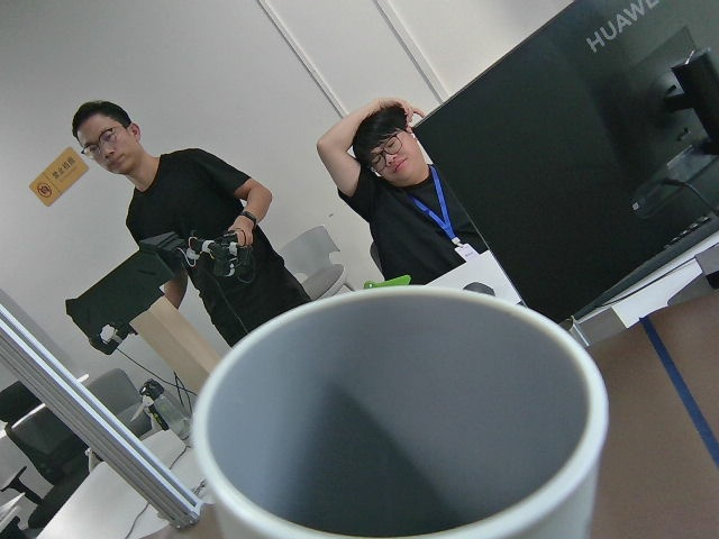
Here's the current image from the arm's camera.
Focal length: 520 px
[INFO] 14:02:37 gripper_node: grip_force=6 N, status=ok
depth of pixel column 465, row 239
60.6 in
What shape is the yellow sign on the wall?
The yellow sign is rectangular.
What's the camera depth reading for the dark monitor at pixel column 562, row 147?
23.8 in
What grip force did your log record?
6 N
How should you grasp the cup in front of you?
Gently, by its rim or sides
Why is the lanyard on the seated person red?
The lanyard is actually blue, not red.
Checking: how far is pixel column 627, row 113 from my camera right now?
23.9 in
